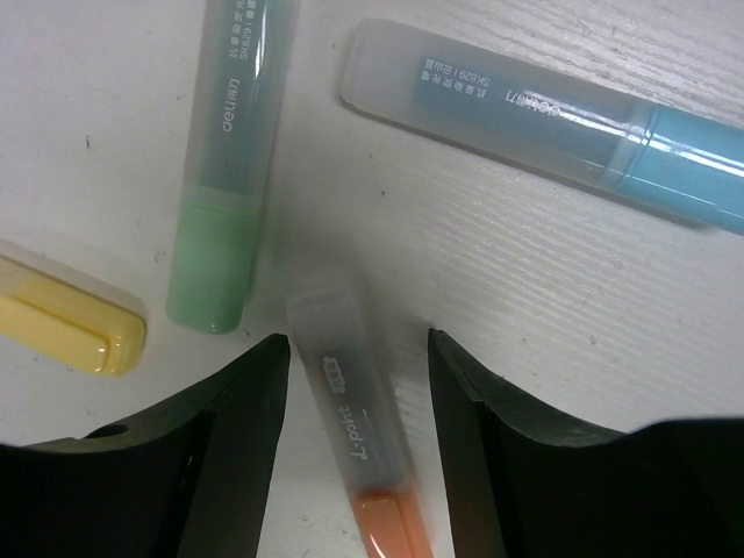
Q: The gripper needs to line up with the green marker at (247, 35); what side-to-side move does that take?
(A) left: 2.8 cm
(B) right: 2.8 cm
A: A
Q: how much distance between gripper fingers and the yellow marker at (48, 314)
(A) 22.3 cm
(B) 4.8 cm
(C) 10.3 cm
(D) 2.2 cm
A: C
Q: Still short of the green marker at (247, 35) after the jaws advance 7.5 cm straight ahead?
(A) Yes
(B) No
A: B
